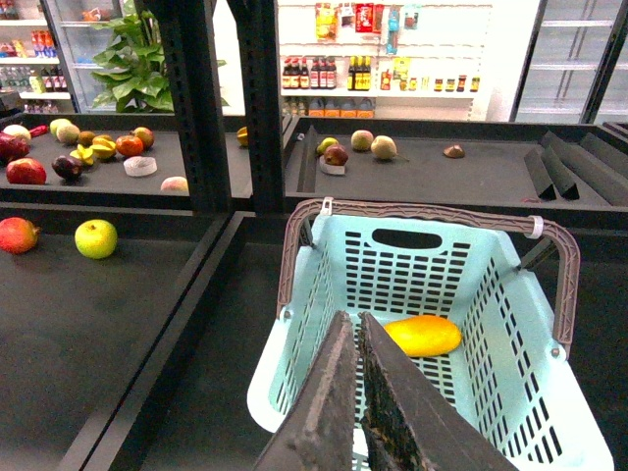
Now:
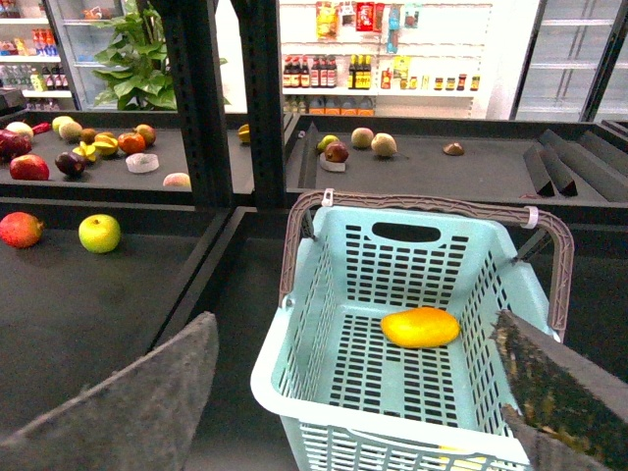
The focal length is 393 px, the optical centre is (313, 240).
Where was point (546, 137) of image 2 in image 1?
[547, 140]
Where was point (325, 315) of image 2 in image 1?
[324, 323]
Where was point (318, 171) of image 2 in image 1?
[317, 174]
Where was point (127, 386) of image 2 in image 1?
on the gripper
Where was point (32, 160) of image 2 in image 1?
[29, 164]
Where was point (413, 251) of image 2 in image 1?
[414, 258]
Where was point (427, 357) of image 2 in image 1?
[428, 366]
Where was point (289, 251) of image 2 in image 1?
[287, 261]
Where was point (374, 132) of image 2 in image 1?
[374, 135]
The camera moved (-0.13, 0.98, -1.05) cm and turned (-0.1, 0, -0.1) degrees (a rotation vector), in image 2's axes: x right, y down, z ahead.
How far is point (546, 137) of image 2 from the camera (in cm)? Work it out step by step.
Match in image 1: (547, 140)
Lens distortion: small
Corrected for the turn = (547, 140) rotated by (0.1, 0, 0.1) degrees = (547, 140)
Disparity in y = 140 - 137 = 3 px, too small to triangulate
Depth ≈ 148.1 cm
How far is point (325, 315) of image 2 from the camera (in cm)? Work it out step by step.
Match in image 1: (324, 323)
Lens distortion: small
Corrected for the turn = (324, 323) rotated by (0.1, 0, 0.1) degrees = (324, 322)
Disparity in y = 322 - 315 = 7 px, too small to triangulate
Depth ≈ 60.0 cm
